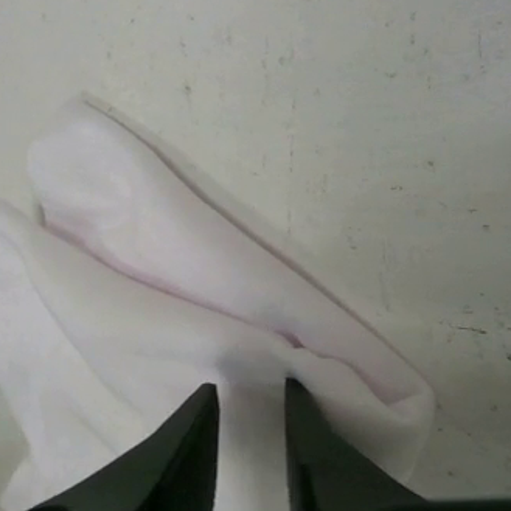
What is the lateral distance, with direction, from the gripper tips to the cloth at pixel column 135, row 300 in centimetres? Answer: 3.3 to the left
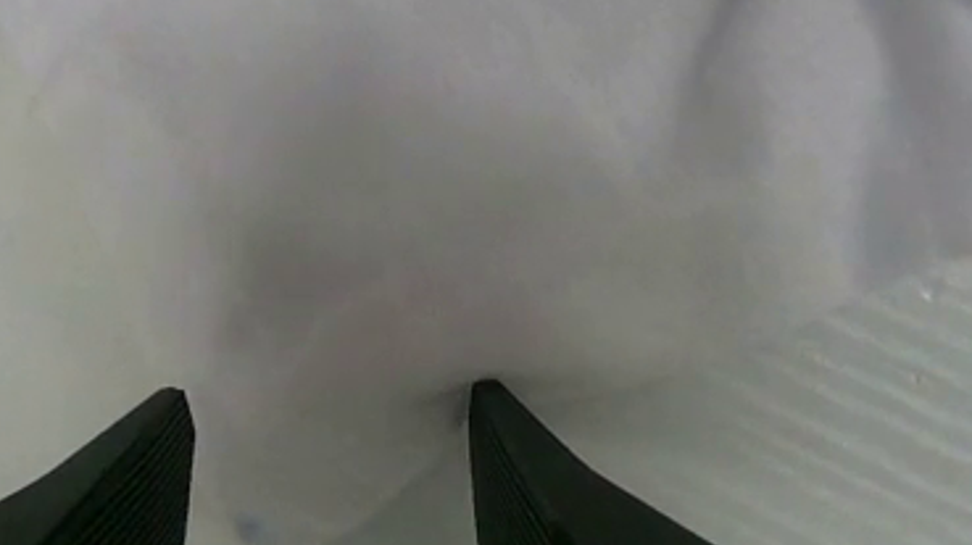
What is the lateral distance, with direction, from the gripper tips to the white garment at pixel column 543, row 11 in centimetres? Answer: 3.0 to the right
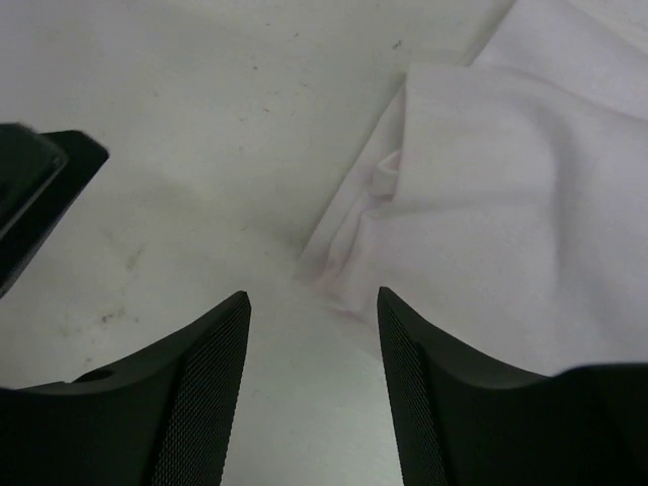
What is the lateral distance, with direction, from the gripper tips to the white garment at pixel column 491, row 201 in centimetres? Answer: 8.6 to the right
